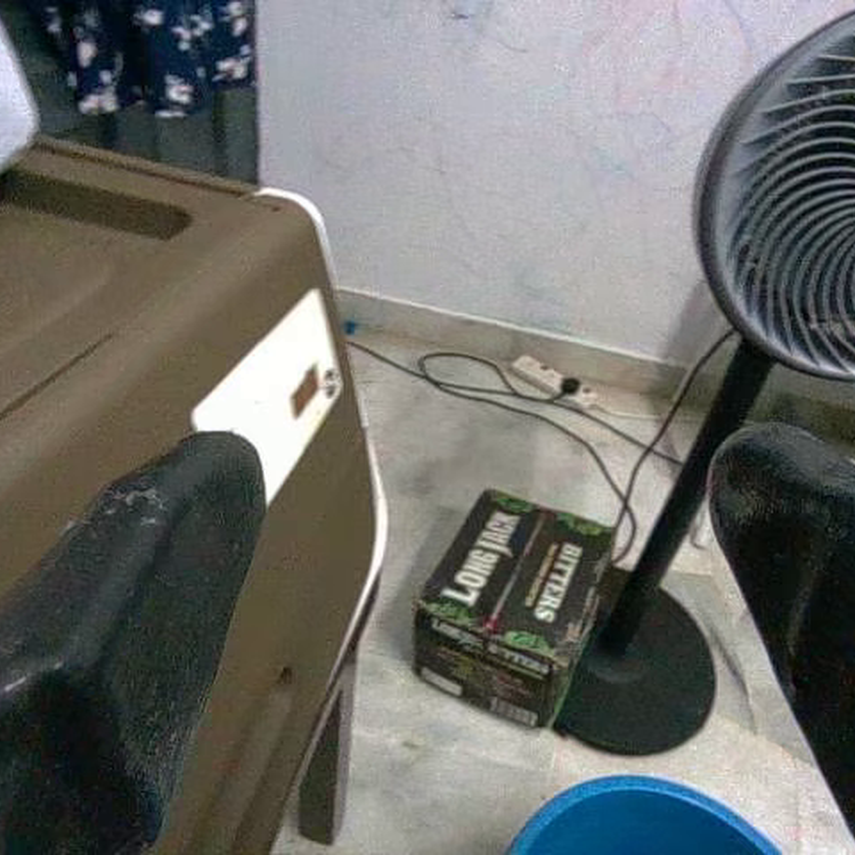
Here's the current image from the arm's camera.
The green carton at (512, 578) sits 89.3 centimetres from the camera.
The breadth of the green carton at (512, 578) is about 20.2 centimetres.
